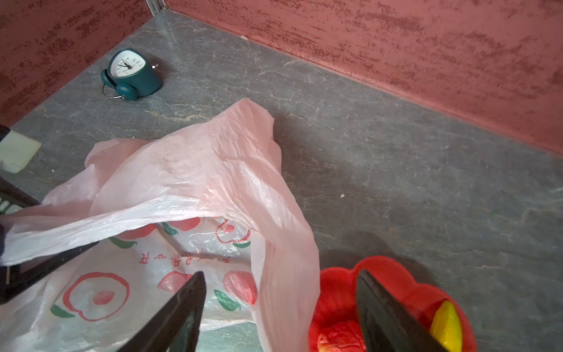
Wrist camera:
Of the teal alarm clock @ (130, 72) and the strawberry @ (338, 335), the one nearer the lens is the strawberry.
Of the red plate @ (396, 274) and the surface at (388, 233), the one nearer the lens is the red plate @ (396, 274).
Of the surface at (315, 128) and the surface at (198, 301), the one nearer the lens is the surface at (198, 301).
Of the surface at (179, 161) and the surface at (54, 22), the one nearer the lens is the surface at (179, 161).
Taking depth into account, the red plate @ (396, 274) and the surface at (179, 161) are 12.1 inches apart.
